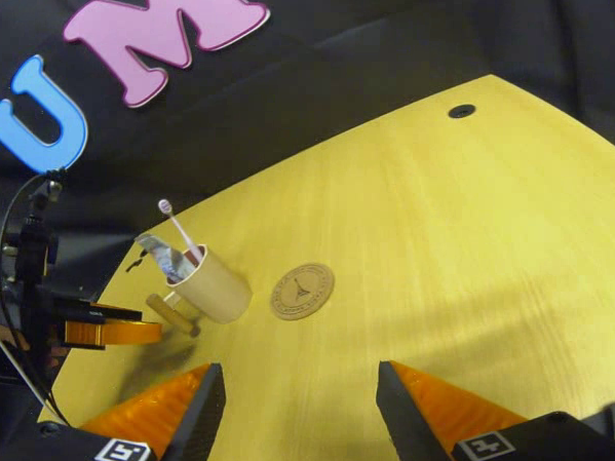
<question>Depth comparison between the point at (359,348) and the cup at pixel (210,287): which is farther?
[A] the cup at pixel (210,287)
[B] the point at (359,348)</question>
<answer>A</answer>
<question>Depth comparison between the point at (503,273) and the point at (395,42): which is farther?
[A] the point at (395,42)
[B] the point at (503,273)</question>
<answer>A</answer>
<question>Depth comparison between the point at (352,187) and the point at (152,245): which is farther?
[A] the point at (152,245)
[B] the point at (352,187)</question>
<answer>B</answer>
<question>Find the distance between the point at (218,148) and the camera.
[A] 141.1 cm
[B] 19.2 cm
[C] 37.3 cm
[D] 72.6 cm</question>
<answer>D</answer>
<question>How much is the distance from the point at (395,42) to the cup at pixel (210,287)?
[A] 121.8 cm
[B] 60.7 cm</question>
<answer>B</answer>
